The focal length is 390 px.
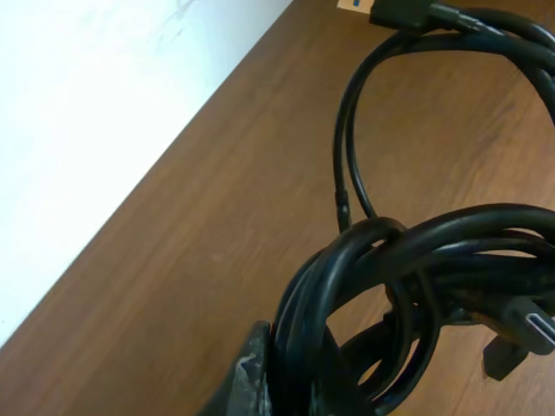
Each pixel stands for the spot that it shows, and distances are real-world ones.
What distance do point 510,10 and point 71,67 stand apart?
58.7 cm

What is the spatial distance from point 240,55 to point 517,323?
2.063 feet

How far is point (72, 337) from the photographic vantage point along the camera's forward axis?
48.9 cm

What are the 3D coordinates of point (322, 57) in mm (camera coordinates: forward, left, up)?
(602, -72, 235)

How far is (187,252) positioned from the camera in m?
0.498

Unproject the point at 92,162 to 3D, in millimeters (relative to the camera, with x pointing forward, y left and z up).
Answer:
(522, 243, 60)

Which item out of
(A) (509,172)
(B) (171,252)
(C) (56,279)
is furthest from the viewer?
(C) (56,279)

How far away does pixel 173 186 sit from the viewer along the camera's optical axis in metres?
0.563

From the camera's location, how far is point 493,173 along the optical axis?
41.4 cm

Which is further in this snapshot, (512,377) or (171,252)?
(171,252)

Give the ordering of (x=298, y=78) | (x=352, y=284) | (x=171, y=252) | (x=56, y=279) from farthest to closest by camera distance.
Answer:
(x=298, y=78)
(x=56, y=279)
(x=171, y=252)
(x=352, y=284)

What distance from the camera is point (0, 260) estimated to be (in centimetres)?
47.6

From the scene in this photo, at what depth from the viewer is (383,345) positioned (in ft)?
0.411

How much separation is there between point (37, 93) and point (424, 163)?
44.7cm

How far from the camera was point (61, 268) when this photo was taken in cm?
54.1

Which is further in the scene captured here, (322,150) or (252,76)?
(252,76)

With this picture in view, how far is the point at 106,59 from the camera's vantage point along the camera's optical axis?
1.600ft

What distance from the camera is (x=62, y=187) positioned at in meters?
0.503

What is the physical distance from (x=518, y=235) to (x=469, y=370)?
273 millimetres

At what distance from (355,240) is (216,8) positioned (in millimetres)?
588

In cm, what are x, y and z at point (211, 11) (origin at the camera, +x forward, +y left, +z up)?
(58.2, 9.7, 29.4)

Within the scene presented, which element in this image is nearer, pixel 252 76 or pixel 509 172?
pixel 509 172

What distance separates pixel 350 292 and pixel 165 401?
38.3 centimetres
